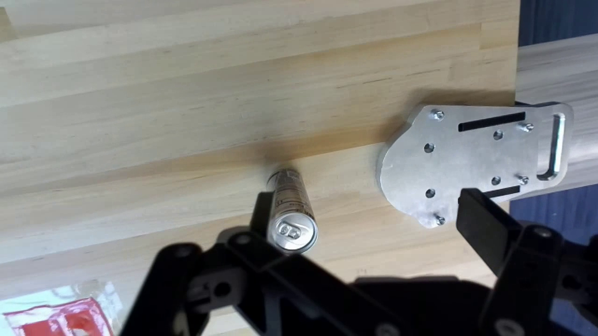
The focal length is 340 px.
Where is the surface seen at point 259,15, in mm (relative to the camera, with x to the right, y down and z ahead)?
(-49, -177, 395)

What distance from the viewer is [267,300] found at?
10.1 centimetres

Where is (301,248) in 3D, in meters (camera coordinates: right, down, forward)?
(-0.001, 0.082, 0.355)

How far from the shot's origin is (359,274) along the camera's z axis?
1.769ft

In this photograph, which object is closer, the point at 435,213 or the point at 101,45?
the point at 101,45

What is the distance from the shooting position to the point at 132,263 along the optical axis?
487 mm

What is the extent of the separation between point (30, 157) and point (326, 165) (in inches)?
14.58

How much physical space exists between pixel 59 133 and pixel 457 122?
50.2 cm

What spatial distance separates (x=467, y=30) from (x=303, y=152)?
256 millimetres

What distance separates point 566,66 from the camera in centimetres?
124.3

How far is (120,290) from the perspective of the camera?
0.500 meters

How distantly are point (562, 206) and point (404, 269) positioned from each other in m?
1.426

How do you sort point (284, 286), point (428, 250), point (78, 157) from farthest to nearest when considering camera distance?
1. point (428, 250)
2. point (78, 157)
3. point (284, 286)

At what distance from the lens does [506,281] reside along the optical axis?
88mm

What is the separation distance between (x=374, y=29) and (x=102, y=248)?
46.2 centimetres

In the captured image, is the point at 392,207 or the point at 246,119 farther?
the point at 392,207

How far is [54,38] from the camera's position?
38.0 cm

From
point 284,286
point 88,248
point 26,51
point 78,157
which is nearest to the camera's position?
point 284,286

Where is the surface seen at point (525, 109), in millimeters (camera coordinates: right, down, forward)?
(303, -81, 466)

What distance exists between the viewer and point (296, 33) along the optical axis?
0.406 metres

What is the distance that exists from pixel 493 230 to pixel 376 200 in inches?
14.49

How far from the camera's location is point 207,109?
1.394 ft

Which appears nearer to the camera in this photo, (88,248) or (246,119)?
(246,119)
